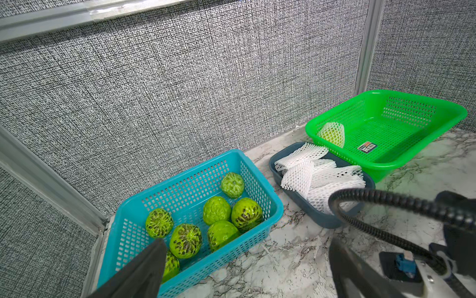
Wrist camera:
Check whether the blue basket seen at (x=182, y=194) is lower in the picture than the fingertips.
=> No.
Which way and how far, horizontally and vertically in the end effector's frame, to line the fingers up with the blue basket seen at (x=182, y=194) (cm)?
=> Go 17.4 cm left and 22.9 cm down.
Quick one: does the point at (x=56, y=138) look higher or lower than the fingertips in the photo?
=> In the photo, the point at (x=56, y=138) appears higher than the fingertips.
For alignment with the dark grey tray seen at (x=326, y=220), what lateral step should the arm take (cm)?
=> 17.2 cm right, roughly.
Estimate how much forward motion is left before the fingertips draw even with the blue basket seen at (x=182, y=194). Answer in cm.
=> That'd be 31.2 cm.
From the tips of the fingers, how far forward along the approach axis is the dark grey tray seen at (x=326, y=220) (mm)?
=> Looks like 186 mm.
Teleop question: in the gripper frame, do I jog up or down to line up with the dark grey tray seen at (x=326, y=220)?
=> It's down.
